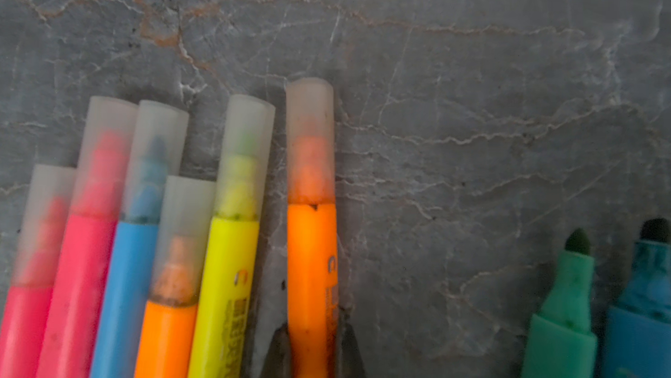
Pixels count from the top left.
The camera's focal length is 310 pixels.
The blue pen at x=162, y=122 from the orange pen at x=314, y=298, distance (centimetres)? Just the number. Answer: 6.8
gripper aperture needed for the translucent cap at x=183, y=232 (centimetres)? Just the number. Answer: 1.5
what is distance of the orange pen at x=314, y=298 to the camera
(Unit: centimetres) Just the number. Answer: 8.3
